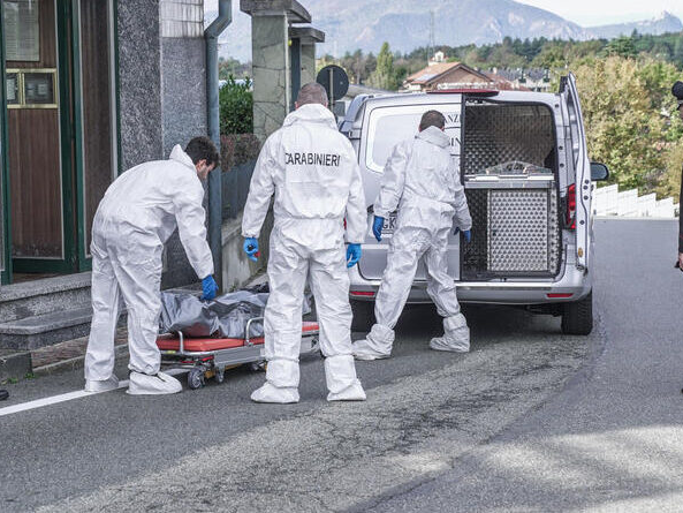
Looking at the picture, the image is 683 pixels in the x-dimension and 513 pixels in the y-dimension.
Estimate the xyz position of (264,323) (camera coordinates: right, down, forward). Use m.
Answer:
(-0.48, 0.42, 7.20)

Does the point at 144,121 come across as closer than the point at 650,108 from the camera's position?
Yes

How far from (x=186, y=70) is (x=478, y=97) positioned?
10.6ft

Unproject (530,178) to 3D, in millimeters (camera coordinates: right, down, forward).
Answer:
(1610, -668, 9840)

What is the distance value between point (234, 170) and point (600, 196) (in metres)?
44.9

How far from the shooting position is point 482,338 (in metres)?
9.95

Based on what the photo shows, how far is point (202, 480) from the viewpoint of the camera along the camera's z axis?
17.0 feet

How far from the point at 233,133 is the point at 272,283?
12195 mm

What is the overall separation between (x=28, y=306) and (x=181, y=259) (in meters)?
2.32

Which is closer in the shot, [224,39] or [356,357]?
[356,357]

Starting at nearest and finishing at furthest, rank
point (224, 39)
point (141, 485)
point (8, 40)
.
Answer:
point (141, 485) → point (8, 40) → point (224, 39)

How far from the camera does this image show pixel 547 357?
8847mm

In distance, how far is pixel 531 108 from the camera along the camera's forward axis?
35.1 ft

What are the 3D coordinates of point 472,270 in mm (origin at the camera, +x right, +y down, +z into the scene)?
(1150, 121, 10104)

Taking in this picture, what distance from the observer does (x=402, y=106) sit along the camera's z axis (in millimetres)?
9716

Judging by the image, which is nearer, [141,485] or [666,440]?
[141,485]

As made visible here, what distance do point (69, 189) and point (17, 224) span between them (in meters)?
0.68

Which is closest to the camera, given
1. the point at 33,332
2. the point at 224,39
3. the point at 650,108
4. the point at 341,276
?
the point at 341,276

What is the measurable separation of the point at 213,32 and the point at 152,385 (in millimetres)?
5253

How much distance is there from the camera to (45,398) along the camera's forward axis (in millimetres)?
7116

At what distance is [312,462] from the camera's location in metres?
5.51

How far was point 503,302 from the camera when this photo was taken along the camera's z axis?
951cm

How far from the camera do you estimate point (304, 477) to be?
5224 mm
